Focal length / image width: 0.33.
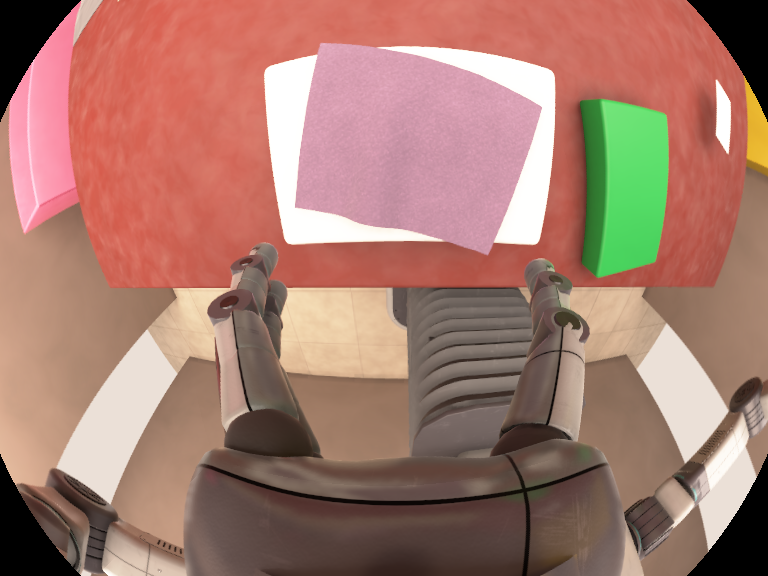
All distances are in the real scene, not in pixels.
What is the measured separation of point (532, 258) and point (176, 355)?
107.58 inches

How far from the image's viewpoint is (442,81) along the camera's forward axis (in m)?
0.146

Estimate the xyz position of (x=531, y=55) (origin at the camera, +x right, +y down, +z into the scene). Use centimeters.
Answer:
(17.8, -28.0, 17.2)

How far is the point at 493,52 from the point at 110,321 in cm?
181.4

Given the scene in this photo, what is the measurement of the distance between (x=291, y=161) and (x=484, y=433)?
0.448 m

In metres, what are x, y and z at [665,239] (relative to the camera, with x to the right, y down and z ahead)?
(0.562, -0.097, 0.267)

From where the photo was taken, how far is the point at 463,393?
338mm

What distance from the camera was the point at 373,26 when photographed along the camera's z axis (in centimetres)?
17.4

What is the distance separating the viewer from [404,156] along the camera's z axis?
0.595 feet

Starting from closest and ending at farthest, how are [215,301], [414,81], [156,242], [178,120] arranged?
1. [215,301]
2. [414,81]
3. [178,120]
4. [156,242]

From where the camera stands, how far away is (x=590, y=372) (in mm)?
1446

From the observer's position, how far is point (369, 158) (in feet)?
0.590

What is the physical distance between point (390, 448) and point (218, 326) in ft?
4.729

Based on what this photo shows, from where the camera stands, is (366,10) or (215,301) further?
(366,10)

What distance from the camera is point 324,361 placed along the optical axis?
1578 mm

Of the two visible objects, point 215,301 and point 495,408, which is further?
point 495,408

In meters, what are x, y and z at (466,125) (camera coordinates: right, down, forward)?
(0.065, -0.129, 0.164)

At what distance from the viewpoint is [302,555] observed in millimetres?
16

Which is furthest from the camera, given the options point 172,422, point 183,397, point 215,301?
point 183,397

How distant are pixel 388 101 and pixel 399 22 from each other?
15.8cm

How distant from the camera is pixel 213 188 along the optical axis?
28.6 centimetres

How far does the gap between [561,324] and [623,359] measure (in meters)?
2.579
